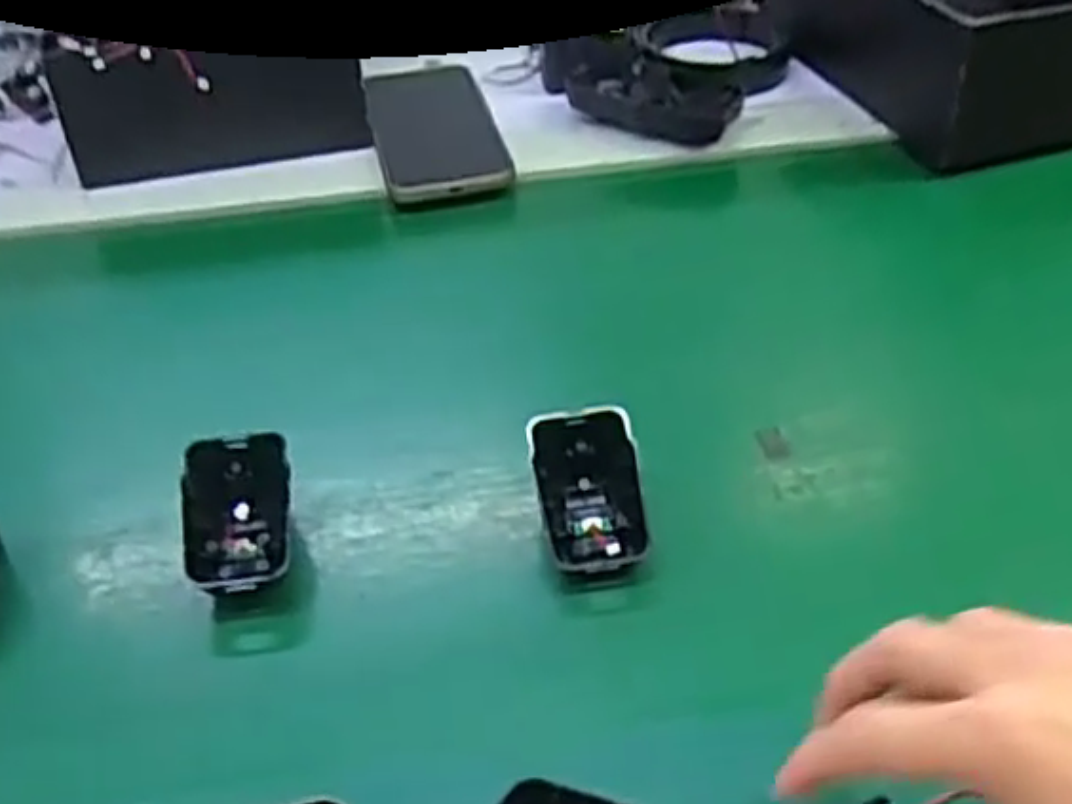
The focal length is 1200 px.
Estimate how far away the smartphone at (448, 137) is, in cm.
74.0
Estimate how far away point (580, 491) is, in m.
0.484
